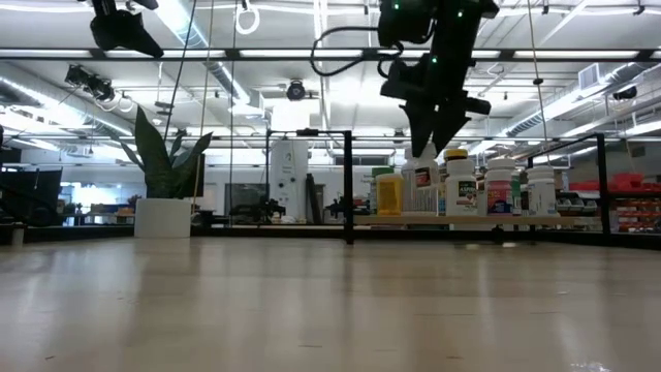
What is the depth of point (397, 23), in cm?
45.6
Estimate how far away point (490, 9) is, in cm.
43.0
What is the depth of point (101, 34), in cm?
41.7
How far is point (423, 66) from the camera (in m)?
0.483
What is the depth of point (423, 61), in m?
0.481
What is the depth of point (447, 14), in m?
0.439
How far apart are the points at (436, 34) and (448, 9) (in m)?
0.032
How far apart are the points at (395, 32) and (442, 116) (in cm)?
14.0
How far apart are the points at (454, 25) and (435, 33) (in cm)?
2.8
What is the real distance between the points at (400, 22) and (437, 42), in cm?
5.7
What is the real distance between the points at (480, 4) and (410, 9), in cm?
8.8
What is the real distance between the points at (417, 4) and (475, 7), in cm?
7.3
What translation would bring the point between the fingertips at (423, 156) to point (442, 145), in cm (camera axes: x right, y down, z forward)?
2.6, -1.6, -0.7
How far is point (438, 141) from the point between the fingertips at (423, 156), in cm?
3.2
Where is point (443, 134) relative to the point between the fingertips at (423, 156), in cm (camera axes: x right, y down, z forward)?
2.8, -3.2, -0.7
